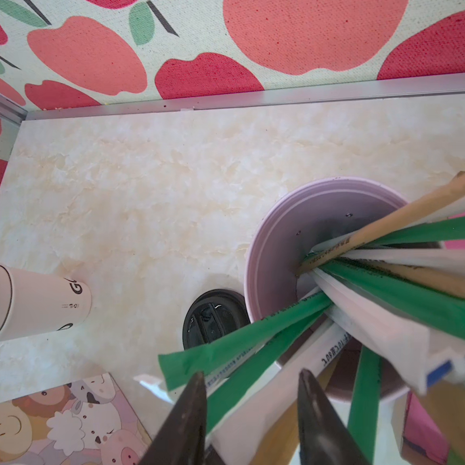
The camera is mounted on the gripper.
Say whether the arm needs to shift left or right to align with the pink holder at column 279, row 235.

Right, as far as I can tell.

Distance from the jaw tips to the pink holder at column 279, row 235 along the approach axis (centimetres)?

I'd say 9.6cm.

